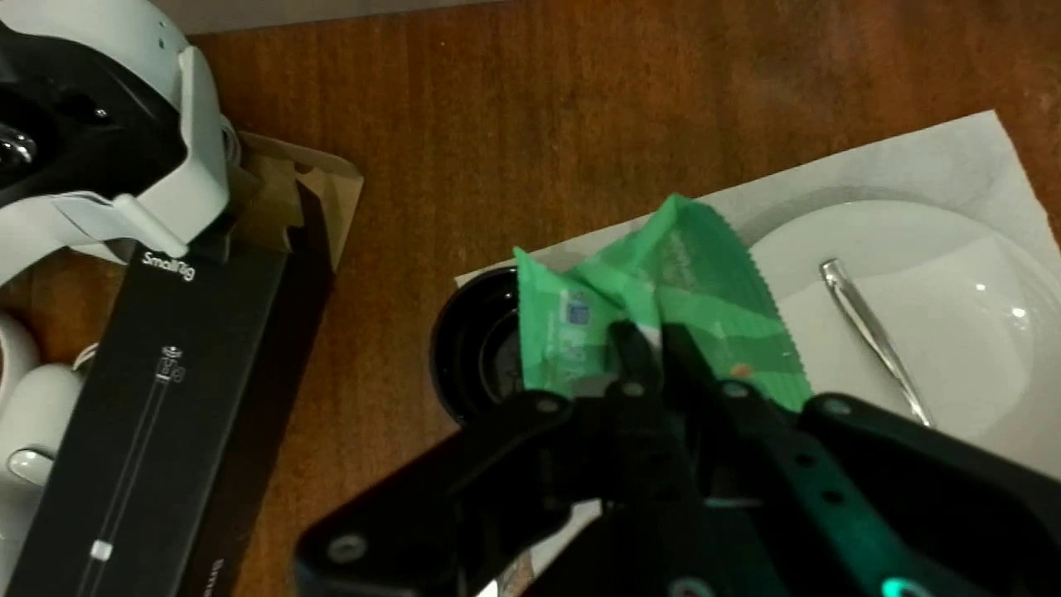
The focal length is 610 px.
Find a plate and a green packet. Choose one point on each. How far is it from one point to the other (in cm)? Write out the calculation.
Plate: at (963, 297), depth ≈ 34.9 cm
Green packet: at (675, 274), depth ≈ 16.6 cm
Offset in the image plane ≈ 20.7 cm
Depth offset = 34.9 - 16.6 = 18.3 cm
Straight-line distance = √(offset in the image plane² + depth offset²) = √(20.7² + 18.3²) = 27.6 cm
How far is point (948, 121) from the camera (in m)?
0.38
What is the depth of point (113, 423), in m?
0.31
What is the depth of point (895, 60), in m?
0.38
